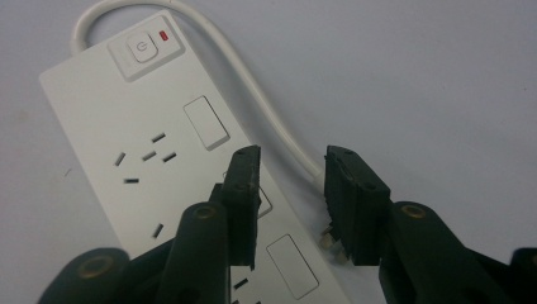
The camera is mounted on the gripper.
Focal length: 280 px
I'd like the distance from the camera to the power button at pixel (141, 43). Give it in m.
0.158 m.
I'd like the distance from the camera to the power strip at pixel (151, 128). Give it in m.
0.151 m.
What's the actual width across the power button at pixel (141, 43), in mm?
14 mm.
